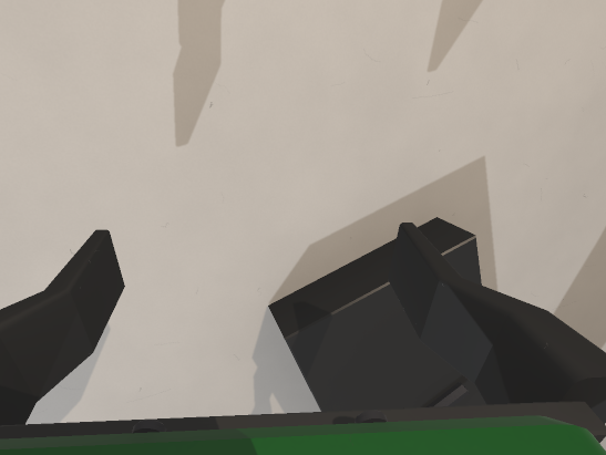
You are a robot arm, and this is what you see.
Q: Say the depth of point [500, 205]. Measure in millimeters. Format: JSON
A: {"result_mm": 214}
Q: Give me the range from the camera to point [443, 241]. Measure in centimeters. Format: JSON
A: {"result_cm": 17.9}
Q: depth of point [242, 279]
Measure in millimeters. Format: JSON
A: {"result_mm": 169}
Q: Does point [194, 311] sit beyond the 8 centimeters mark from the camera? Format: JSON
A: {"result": true}
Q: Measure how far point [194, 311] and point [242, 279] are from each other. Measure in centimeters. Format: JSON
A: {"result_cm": 2.8}
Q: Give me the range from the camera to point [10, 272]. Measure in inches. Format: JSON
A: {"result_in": 5.1}
